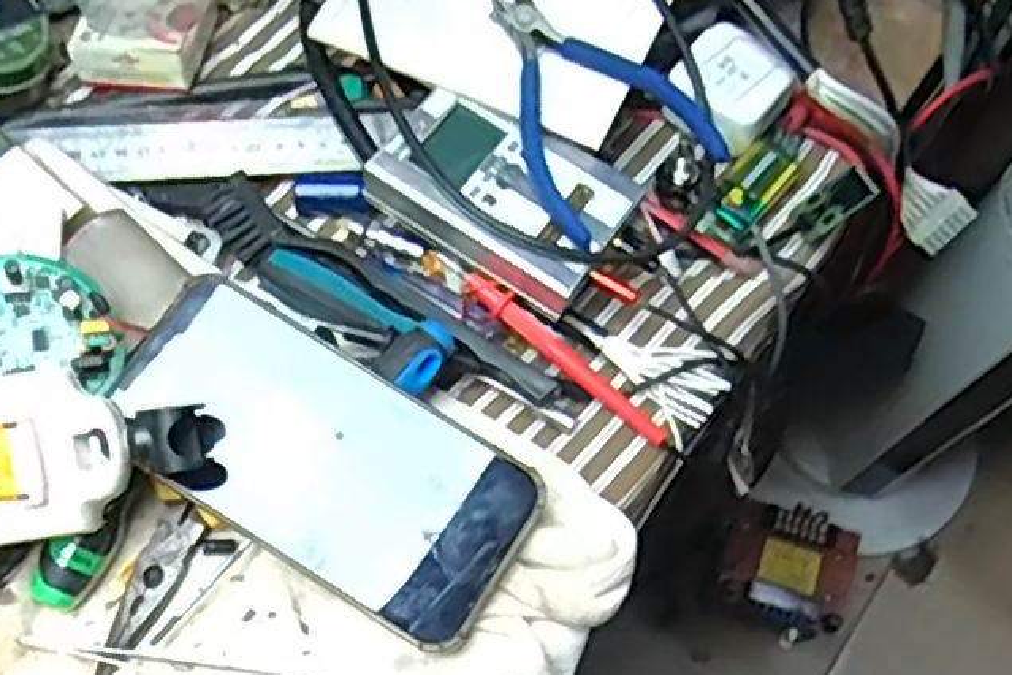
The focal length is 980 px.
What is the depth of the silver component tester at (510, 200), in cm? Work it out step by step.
Endpoints: (379, 150), (584, 281)
True span ≈ 10.6 cm
Span in the image = √((584 − 379)² + (281 − 150)²) = 243 px
Distance from the camera = focal length × true span / span in the image = 980 × 10.6 / 243 = 42.7 cm
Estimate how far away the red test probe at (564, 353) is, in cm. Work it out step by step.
Endpoints: (467, 274), (663, 448)
True span ≈ 11.2 cm
Span in the image = √((663 − 467)² + (448 − 274)²) = 262 px
Distance from the camera = focal length × true span / span in the image = 980 × 11.2 / 262 = 41.9 cm
